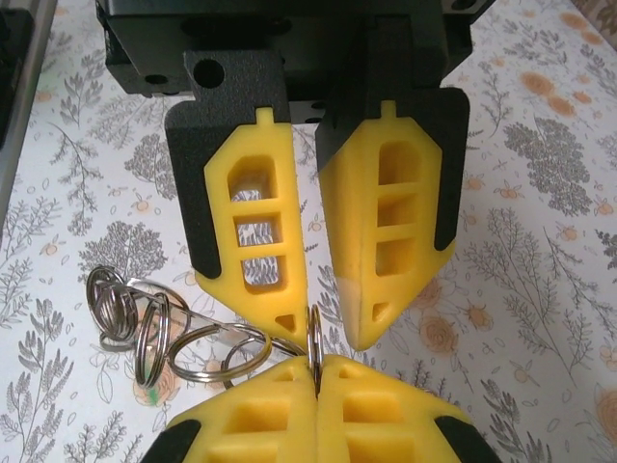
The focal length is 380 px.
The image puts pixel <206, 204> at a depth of 8.3 cm.
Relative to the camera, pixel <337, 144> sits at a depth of 11.1 cm.
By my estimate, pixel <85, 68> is 38.1 cm from the camera.
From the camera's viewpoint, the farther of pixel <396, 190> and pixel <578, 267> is pixel <578, 267>.
